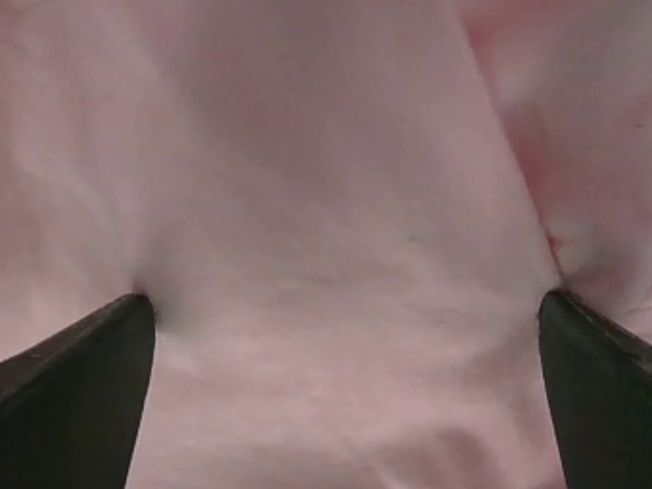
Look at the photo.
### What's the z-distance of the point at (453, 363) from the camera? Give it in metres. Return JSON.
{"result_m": 0.146}

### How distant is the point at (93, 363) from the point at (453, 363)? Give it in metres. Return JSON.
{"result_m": 0.067}

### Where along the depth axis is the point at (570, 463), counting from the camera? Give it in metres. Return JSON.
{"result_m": 0.129}

